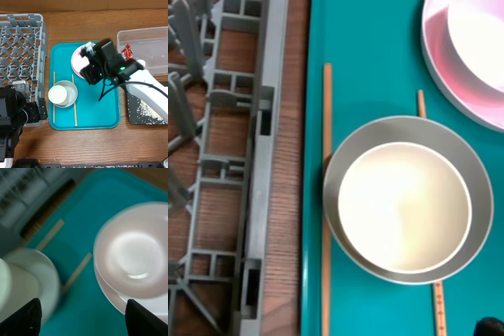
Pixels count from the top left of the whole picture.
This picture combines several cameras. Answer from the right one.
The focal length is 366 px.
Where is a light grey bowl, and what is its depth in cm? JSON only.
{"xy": [479, 208], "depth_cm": 25.4}
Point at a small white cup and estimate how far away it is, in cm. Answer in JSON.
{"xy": [402, 208], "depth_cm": 21.5}
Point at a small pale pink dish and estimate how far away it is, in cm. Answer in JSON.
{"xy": [502, 45], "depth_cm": 34.6}
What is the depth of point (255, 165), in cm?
19.0
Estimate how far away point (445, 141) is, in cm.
26.1
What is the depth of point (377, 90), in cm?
32.1
